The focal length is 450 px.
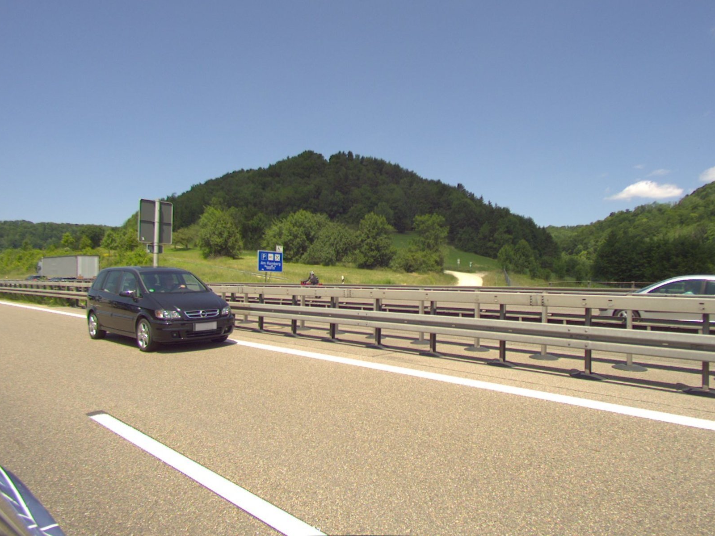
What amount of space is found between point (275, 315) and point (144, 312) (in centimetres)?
288

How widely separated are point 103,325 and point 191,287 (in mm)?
1934

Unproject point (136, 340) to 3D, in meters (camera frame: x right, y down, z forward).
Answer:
(-4.33, 1.39, 8.83)

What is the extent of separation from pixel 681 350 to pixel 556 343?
1448 mm

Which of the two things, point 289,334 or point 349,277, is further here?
point 349,277

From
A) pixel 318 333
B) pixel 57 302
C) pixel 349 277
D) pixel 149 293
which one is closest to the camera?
pixel 149 293

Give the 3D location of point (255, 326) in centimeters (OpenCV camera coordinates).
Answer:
(-308, 173, 1363)

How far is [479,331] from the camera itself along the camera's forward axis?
277 inches

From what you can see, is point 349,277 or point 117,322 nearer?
point 117,322

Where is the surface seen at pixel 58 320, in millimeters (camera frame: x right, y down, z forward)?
(-10084, 1733, 15270)

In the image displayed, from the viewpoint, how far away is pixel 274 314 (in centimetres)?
1066

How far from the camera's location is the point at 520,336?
6615 mm

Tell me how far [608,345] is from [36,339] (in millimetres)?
11950

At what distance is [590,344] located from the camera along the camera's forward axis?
19.3ft

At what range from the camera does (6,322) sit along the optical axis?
15.0 metres

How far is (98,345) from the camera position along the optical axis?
31.3 feet

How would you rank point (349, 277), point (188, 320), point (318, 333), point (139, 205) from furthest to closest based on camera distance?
point (349, 277), point (139, 205), point (318, 333), point (188, 320)

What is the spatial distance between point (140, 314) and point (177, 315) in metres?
0.66

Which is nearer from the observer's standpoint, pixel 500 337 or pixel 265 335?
pixel 500 337

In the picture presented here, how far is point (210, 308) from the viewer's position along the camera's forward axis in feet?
31.2

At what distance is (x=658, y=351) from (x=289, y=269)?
243ft

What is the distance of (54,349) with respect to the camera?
9.08 metres

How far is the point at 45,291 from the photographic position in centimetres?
2522
